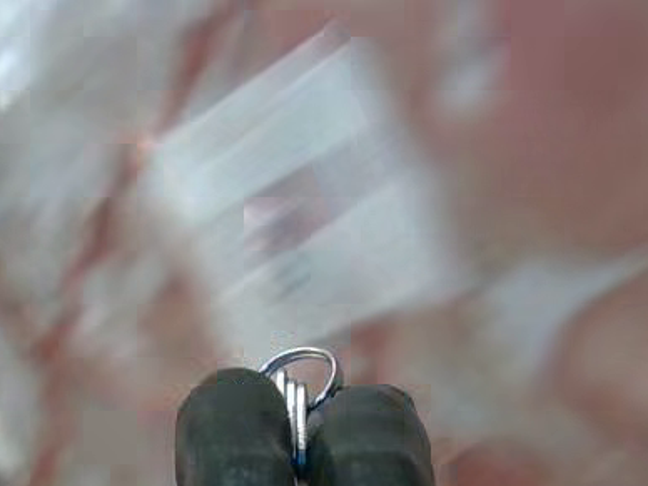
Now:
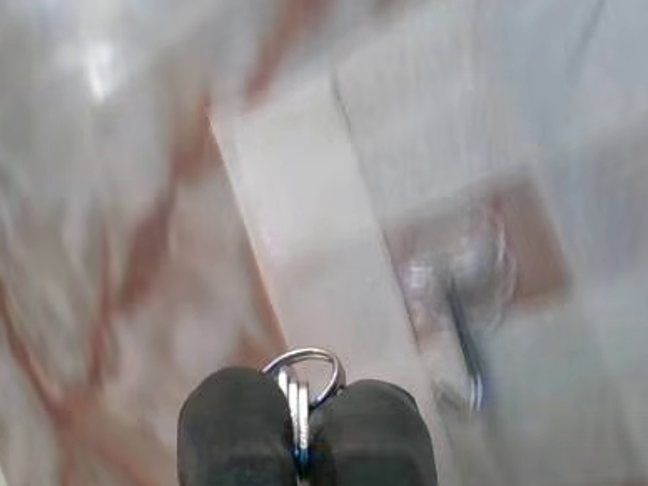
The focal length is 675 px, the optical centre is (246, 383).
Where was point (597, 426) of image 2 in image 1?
[344, 288]
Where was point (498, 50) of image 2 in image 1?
[277, 110]
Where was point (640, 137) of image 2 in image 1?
[338, 149]
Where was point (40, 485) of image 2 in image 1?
[25, 412]
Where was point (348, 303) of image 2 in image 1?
[223, 243]
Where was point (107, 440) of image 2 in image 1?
[78, 362]
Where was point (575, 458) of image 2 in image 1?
[338, 306]
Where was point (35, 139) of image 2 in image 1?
[14, 161]
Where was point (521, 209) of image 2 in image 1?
[297, 185]
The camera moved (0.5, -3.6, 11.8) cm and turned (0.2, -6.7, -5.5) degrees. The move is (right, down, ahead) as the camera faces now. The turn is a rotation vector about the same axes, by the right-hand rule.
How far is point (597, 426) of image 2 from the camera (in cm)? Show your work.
Match in image 1: (344, 288)
Lens distortion: small
Corrected for the turn = (344, 288) rotated by (-0.2, 6.7, 5.5) degrees = (435, 302)
Shift in x = 435 - 597 = -162 px
Pixels from centre = 435 - 246 = 189 px
Depth = (focal length * move right - pixels from centre * move ahead) / shift = (675 * 0.5 - 189 * 11.8) / (-162) = (337.5 - 2230.2) / (-162) = -1892.7 / (-162) = 11.7 cm
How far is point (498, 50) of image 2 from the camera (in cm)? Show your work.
Match in image 1: (277, 110)
Lens distortion: small
Corrected for the turn = (277, 110) rotated by (-0.2, 6.7, 5.5) degrees = (383, 117)
Shift in x = 383 - 498 = -115 px
Pixels from centre = 383 - 246 = 137 px
Depth = (focal length * move right - pixels from centre * move ahead) / shift = (675 * 0.5 - 137 * 11.8) / (-115) = (337.5 - 1616.6) / (-115) = -1279.1 / (-115) = 11.1 cm
